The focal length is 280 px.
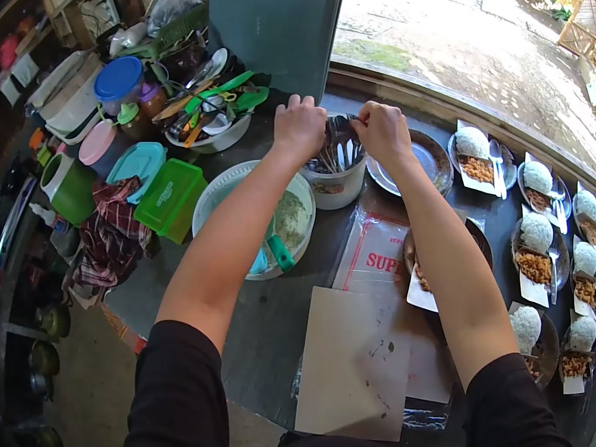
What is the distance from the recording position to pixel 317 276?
0.501 metres

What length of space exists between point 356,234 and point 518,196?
0.416 metres

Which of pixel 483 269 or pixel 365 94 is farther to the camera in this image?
pixel 365 94

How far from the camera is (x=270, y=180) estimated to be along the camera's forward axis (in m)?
0.354

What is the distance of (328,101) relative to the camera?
68.3 centimetres

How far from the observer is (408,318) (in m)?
0.439

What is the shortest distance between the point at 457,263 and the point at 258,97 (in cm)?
54.9

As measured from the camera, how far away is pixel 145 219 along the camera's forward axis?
51.0cm

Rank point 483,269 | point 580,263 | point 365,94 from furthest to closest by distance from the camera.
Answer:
point 365,94 > point 580,263 > point 483,269

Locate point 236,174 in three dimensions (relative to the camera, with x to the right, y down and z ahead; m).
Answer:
(-0.116, -0.091, 0.496)

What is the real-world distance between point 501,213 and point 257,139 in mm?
608

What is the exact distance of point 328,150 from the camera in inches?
20.13

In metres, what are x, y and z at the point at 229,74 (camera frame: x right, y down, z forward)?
(-0.192, -0.380, 0.620)

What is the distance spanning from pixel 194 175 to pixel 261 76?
30.2 cm

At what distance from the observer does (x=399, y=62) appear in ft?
7.439

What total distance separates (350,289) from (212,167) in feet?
1.432

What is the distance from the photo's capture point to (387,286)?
470 millimetres

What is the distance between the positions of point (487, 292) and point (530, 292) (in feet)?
0.947

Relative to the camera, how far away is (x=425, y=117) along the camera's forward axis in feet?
2.044

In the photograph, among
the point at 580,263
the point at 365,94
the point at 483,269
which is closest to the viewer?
the point at 483,269

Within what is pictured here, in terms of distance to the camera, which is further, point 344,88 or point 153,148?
point 344,88

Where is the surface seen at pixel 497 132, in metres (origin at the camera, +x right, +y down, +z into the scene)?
(0.503, -0.252, 0.545)
